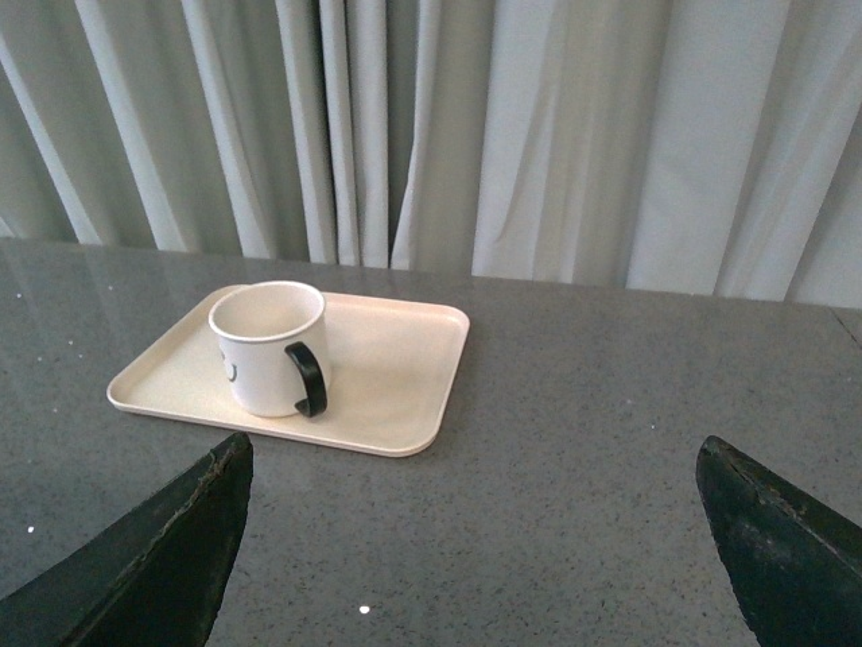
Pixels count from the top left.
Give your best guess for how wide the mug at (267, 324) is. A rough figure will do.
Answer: Around 8 centimeters, I'd say.
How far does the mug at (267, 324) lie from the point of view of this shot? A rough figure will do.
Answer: Close to 50 centimeters.
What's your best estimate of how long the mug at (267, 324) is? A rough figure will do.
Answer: That's around 12 centimeters.
